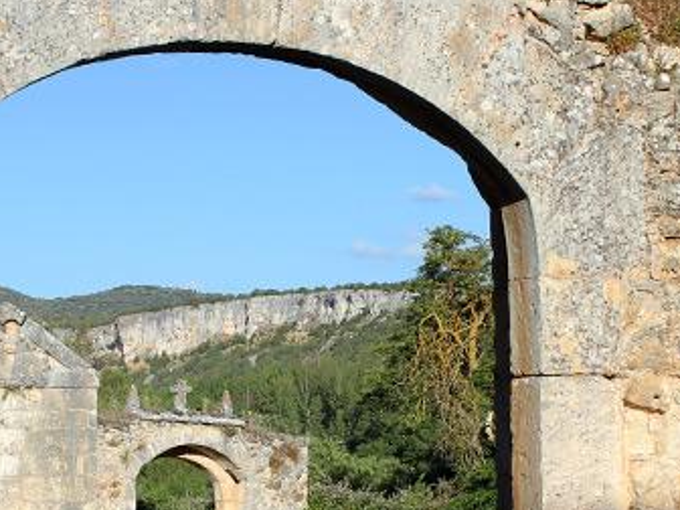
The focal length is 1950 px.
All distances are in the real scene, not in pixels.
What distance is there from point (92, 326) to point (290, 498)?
52365 millimetres

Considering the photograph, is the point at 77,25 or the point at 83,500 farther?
the point at 83,500

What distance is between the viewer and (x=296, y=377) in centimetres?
5256

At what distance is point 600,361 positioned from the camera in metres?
5.95

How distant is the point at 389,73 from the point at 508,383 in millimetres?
1068

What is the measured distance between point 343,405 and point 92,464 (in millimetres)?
27512

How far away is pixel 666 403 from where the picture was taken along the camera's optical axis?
6.03 meters

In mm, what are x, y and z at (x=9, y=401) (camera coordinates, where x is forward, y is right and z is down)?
(18791, -3213, 1426)

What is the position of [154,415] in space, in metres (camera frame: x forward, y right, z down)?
(22.15, -2.11, 1.84)

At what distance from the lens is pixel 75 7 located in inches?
210

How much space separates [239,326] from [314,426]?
33.8m

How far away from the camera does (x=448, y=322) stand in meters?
27.3

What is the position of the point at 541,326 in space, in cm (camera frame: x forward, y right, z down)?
(588, 60, 22)

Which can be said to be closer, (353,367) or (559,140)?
(559,140)

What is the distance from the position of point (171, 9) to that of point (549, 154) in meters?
1.27

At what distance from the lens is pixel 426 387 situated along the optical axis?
91.0ft

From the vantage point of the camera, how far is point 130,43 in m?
5.37

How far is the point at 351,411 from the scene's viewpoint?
45.5 m

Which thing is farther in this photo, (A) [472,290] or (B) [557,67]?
(A) [472,290]

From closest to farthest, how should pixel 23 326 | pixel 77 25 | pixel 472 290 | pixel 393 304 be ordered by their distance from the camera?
pixel 77 25 < pixel 23 326 < pixel 472 290 < pixel 393 304

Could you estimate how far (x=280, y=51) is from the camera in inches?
221

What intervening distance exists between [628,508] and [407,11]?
1.66 metres

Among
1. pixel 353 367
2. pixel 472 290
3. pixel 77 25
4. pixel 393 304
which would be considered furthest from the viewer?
pixel 393 304
